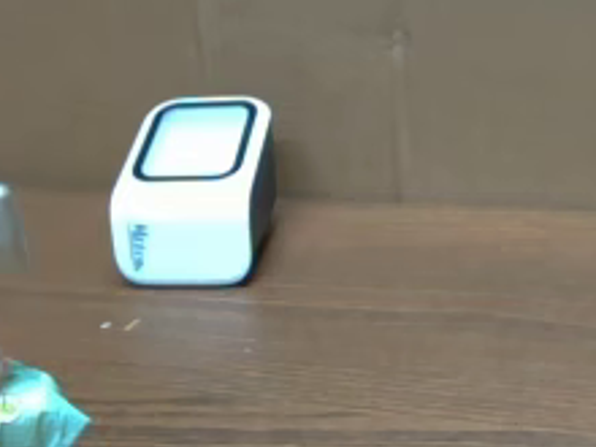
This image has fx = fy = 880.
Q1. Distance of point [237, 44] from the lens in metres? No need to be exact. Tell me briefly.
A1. About 0.66 m from the camera.

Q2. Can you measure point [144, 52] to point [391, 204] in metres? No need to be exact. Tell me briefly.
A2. They're about 0.22 m apart.

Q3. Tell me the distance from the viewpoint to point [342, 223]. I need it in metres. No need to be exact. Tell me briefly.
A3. Roughly 0.64 m.

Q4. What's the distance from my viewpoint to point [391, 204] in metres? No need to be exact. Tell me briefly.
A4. That's 0.66 m.

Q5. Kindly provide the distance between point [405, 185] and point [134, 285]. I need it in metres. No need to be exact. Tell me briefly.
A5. About 0.22 m, straight-line.

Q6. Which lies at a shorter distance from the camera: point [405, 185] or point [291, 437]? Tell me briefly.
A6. point [291, 437]

